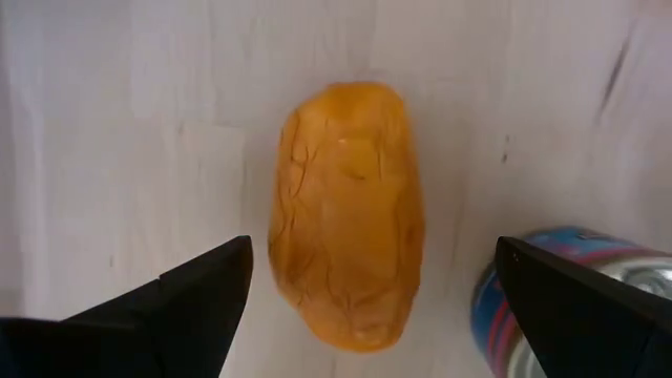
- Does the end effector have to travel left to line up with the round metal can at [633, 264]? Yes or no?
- no
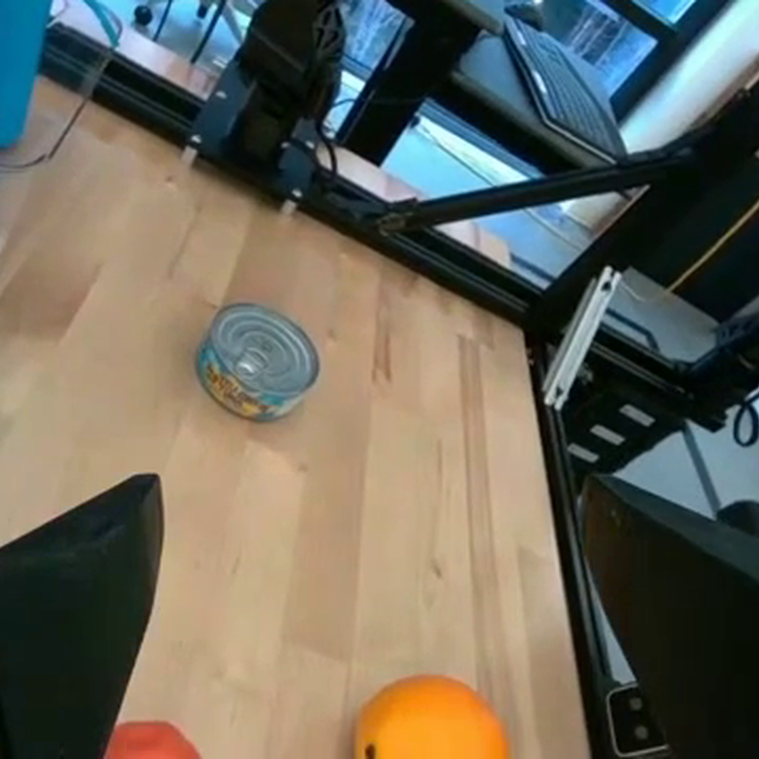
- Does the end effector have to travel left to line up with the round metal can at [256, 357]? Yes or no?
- yes
